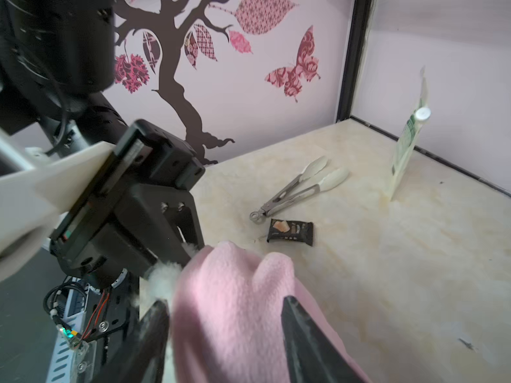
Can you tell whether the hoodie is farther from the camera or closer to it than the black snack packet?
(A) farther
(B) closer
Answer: (B)
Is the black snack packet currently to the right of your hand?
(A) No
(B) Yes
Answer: (B)
